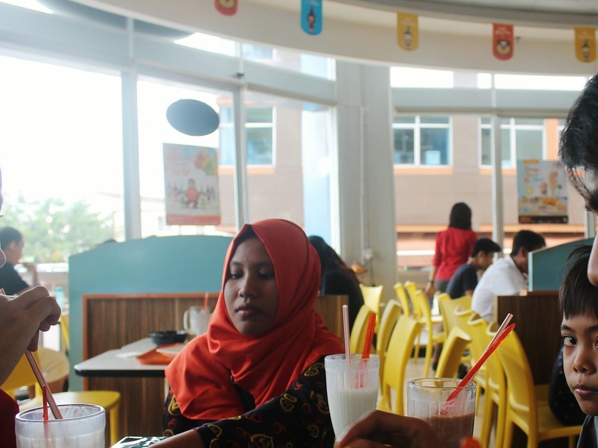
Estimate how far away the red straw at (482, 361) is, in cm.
91.3
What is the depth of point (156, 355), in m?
2.354
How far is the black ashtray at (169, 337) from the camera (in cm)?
273.6
